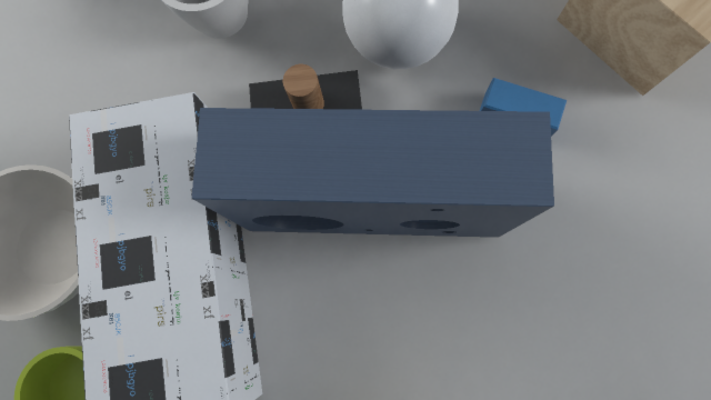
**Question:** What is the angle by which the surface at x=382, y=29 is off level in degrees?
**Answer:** 51

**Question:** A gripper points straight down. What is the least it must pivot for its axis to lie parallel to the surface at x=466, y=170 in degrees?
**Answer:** 90

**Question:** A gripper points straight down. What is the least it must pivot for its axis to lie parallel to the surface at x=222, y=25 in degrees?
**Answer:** 12

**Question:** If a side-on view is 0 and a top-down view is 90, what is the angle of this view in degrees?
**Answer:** 78

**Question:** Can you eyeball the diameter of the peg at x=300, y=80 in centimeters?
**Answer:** 2.0

